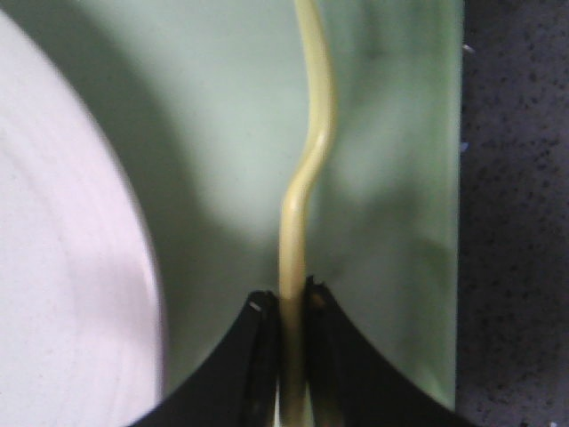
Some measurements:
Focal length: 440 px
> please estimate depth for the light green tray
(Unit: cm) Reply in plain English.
Close to 12.9cm.
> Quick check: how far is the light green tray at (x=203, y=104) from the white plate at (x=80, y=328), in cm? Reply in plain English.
Roughly 7.9cm.
